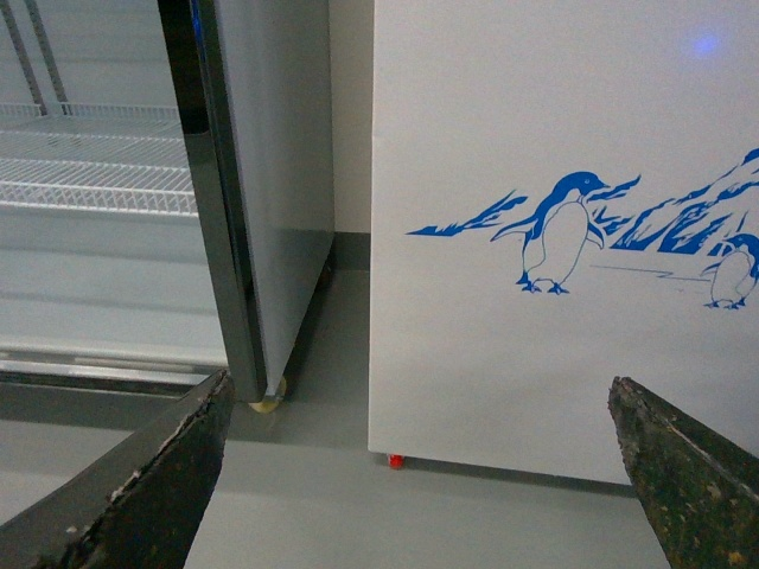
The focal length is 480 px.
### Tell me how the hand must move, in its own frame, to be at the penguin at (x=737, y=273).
12.1 inches to the right, 4.9 inches down, 11.3 inches forward

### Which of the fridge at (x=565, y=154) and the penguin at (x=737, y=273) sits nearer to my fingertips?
the fridge

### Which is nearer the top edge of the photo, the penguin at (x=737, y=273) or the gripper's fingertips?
the penguin at (x=737, y=273)

